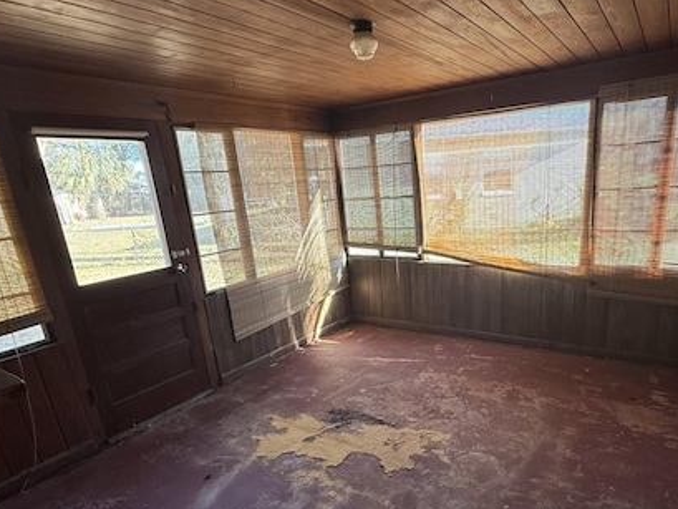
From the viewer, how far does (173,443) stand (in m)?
2.94

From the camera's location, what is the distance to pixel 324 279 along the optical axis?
466cm

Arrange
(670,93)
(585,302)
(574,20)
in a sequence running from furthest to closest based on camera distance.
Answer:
(585,302) → (670,93) → (574,20)

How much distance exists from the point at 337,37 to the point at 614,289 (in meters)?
2.65

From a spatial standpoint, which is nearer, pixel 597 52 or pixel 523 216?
pixel 597 52

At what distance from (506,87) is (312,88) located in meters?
1.54

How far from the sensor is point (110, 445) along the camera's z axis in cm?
302

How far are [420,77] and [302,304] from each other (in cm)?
229

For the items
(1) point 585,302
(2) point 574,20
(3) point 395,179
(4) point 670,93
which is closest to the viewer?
(2) point 574,20

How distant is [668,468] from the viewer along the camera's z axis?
1.96 metres

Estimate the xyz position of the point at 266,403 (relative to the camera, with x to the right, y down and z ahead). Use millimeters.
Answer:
(-528, 1150, 3326)

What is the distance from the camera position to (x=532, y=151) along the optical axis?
3432mm

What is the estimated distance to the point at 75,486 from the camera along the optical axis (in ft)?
8.63

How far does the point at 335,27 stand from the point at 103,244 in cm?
202

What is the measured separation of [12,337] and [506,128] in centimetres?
362

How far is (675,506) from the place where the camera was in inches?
67.9

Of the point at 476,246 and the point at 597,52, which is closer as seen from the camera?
the point at 597,52

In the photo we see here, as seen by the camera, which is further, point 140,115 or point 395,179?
point 395,179

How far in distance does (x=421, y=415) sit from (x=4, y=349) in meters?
2.46

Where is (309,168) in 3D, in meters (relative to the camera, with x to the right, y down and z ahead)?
(-0.24, -0.79, 4.41)

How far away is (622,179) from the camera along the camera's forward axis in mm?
2998

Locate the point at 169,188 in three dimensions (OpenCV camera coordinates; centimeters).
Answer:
(-117, -44, 343)

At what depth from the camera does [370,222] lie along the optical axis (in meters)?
4.65
